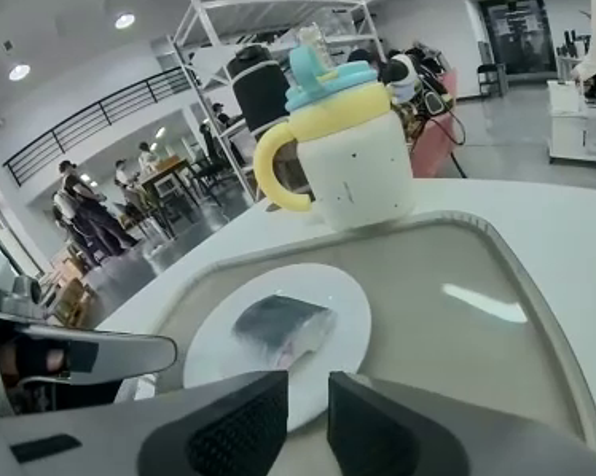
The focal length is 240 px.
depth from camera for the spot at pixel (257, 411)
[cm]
Seen from the camera, the spot at pixel (257, 411) lies at a depth of 7.7 cm.
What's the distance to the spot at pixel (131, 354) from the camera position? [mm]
The range from the camera to the spot at pixel (131, 354) is 133 mm.
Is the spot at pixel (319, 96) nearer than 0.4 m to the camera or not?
yes
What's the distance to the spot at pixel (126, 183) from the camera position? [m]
The spot at pixel (126, 183) lies at roughly 2.627 m from the camera.
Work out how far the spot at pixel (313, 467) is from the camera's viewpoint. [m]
In camera coordinates, the spot at pixel (313, 467) has a depth of 0.090 m.
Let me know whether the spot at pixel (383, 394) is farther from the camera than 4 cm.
yes
